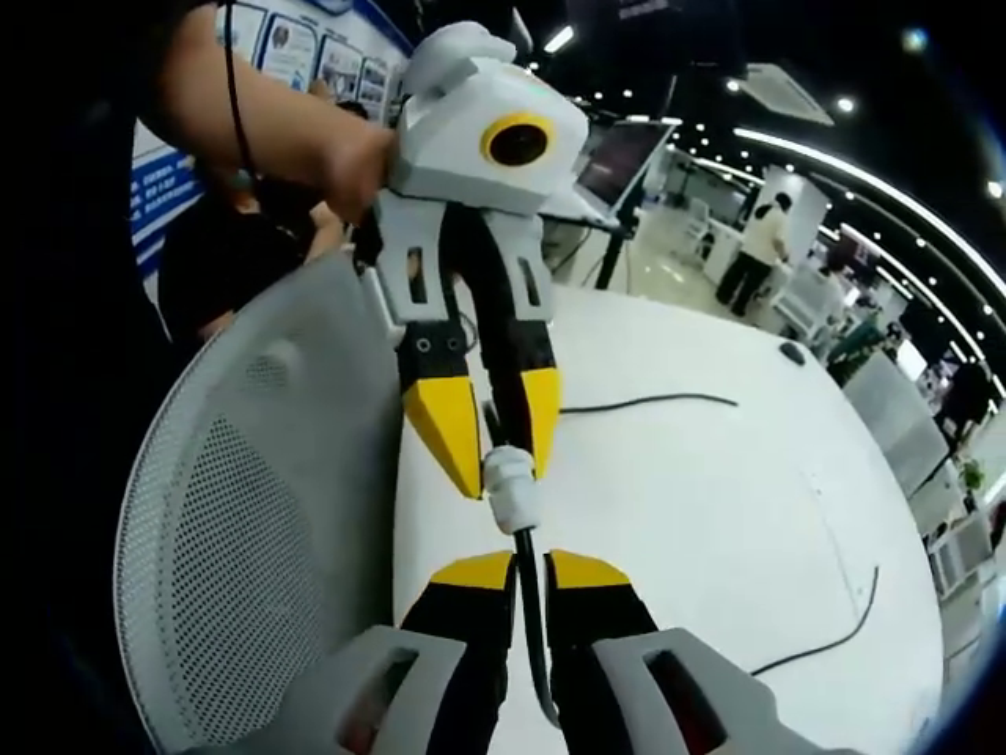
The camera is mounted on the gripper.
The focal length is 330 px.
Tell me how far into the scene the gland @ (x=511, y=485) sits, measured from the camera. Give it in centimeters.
approx. 11.7 cm

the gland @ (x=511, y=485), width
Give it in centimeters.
approx. 2.0 cm

